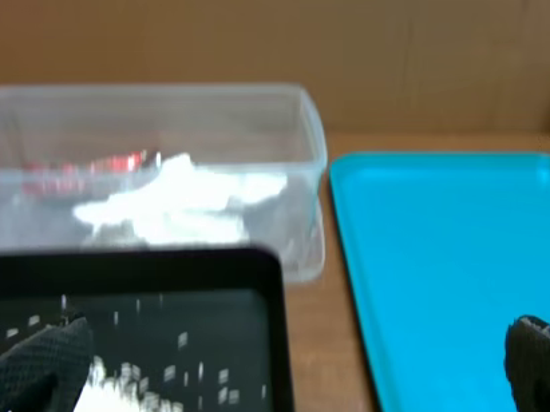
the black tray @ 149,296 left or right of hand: Left
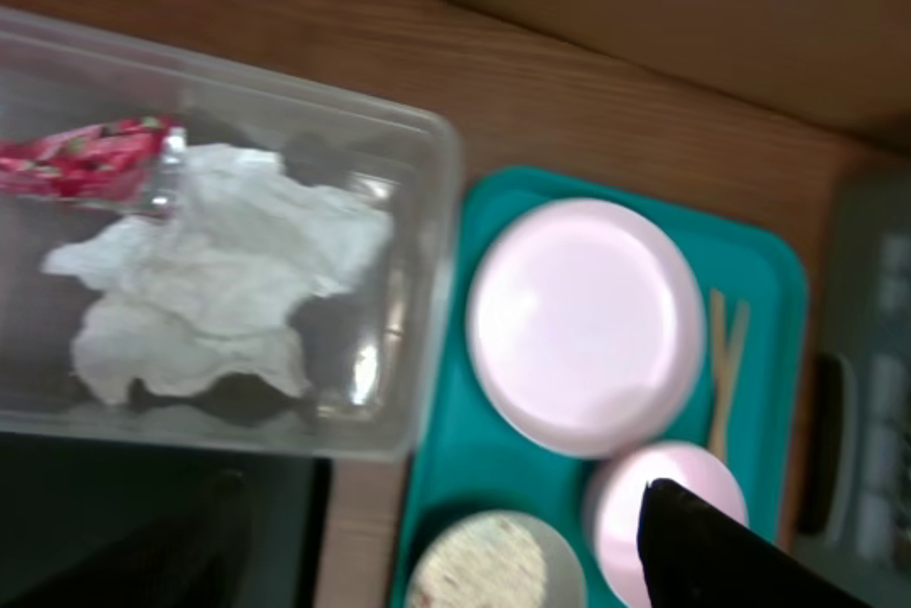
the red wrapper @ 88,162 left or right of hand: Left
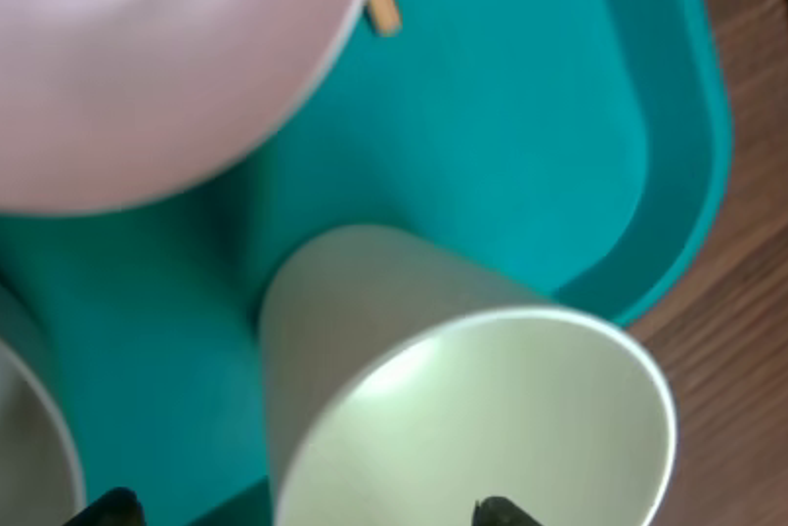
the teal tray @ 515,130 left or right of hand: Right
